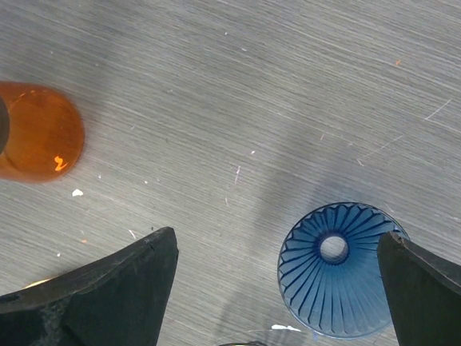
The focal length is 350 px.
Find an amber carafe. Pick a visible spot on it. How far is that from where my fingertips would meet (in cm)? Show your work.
Where the fingertips would meet: at (276, 238), depth: about 14.9 cm
Amber carafe: at (15, 124), depth: about 24.7 cm
Forward = object depth - fingertip depth = 24.7 - 14.9 = 9.8 cm
Right of the fingertips: about -19.0 cm
Down from the fingertips: about -7.0 cm
Total distance = sqrt(forward^2 + right^2 + down^2) = sqrt(9.8^2 + (-19.0)^2 + (-7.0)^2) = 22.5 cm
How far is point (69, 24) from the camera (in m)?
0.313
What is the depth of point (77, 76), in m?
0.316
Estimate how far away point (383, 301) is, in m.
0.254
